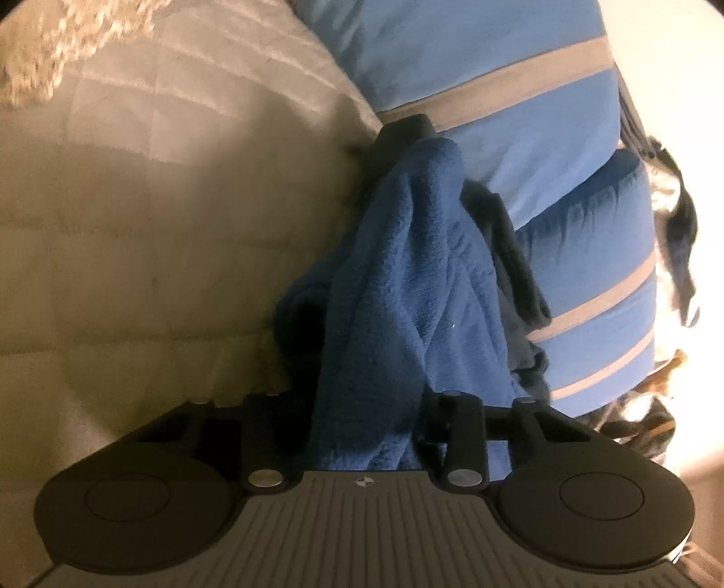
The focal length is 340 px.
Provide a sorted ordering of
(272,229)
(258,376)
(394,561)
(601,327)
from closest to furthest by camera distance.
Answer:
(394,561), (258,376), (272,229), (601,327)

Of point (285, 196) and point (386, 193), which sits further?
point (285, 196)

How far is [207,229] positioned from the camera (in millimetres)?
145

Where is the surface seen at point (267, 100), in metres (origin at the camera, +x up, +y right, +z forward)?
(0.140, -0.067, 0.198)

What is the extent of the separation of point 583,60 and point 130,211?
1.436 ft

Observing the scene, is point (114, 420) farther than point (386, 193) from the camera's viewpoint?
No

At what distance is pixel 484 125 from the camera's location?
303mm

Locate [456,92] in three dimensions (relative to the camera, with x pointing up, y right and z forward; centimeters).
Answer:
(20.8, 9.2, 27.9)

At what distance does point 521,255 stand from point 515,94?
19.3 centimetres

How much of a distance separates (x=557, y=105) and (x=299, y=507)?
1.362ft

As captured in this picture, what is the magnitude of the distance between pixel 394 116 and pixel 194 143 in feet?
0.776

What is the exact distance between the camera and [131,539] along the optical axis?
0.036m

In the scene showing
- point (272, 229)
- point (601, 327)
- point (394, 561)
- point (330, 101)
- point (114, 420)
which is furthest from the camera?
point (601, 327)

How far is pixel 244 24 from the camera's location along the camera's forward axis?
18.5 cm

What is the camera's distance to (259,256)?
16.8 centimetres

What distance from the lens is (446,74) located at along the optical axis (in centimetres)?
26.6

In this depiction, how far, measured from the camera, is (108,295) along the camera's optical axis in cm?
9.9

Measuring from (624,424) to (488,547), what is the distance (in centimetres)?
94.9

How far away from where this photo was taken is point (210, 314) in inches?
5.37

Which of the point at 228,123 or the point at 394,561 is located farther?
the point at 228,123

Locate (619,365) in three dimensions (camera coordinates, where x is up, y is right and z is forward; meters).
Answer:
(-0.139, 0.561, 0.574)

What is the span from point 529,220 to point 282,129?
353 millimetres

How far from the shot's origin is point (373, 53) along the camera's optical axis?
0.258m
